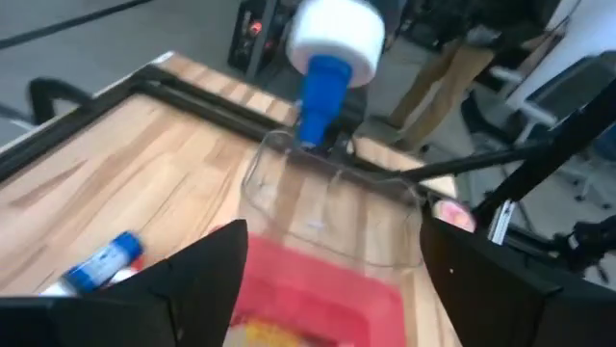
left or right from the gripper to the small bottle at column 84, row 279: left
Up or down in image to aim the fingers at the small bottle at column 84, row 279: down
approach-axis distance from the fingertips to the small bottle at column 84, row 279 (meters): 0.162
